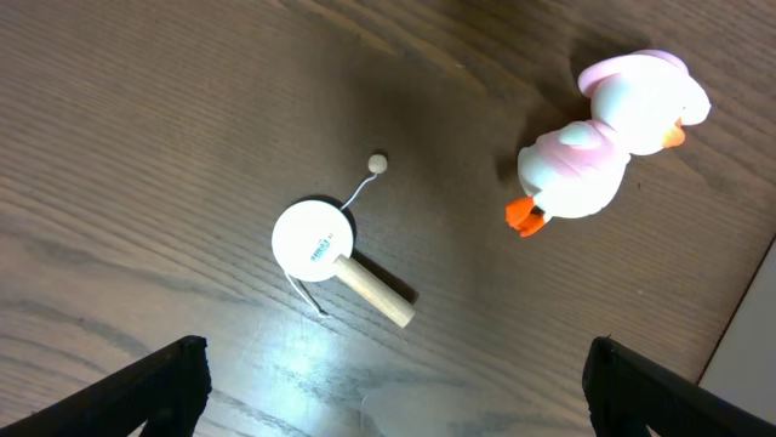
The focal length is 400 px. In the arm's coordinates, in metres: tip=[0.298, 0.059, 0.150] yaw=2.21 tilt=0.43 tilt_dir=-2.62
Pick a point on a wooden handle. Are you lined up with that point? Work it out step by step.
Wooden handle: at (357, 277)
Spot straight below the gripper: (375, 263)
Error right in the image ≈ -0.012 m
Error up in the image ≈ -0.007 m
Image right, in the arm's axes = (cos(yaw), sin(yaw)) = (cos(2.21), sin(2.21)) = (-0.597, 0.803)
Image up, in the arm's axes = (-sin(yaw), cos(yaw)) = (-0.803, -0.597)
Move = error right × image right + error up × image up = -0.012 × (-0.597, 0.803) + (-0.007) × (-0.803, -0.597) = (0.013, -0.005) m
Goal = tip + move = (0.298, 0.059) + (0.013, -0.005) = (0.311, 0.054) m
Length of the move = √(0.013² + (-0.005)²) = 0.014 m
Lined up (within 0.02 m)? 0.014 < 0.02, so yes
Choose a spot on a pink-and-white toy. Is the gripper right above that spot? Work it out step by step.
Pink-and-white toy: at (639, 86)
Spot straight below the gripper: (375, 263)
Error right in the image ≈ 0.137 m
Error up in the image ≈ 0.101 m
Image right, in the arm's axes = (cos(yaw), sin(yaw)) = (cos(2.21), sin(2.21)) = (-0.597, 0.803)
Image up, in the arm's axes = (-sin(yaw), cos(yaw)) = (-0.803, -0.597)
Move = error right × image right + error up × image up = 0.137 × (-0.597, 0.803) + 0.101 × (-0.803, -0.597) = (-0.163, 0.050) m
Goal = tip + move = (0.298, 0.059) + (-0.163, 0.050) = (0.135, 0.109) m
Length of the move = √((-0.163)² + 0.050²) = 0.170 m
Lined up (within 0.02 m)? 0.170 ≥ 0.02, so no
